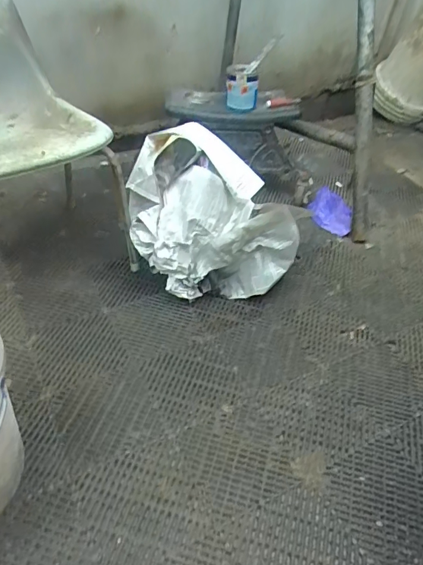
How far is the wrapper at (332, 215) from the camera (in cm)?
152.7
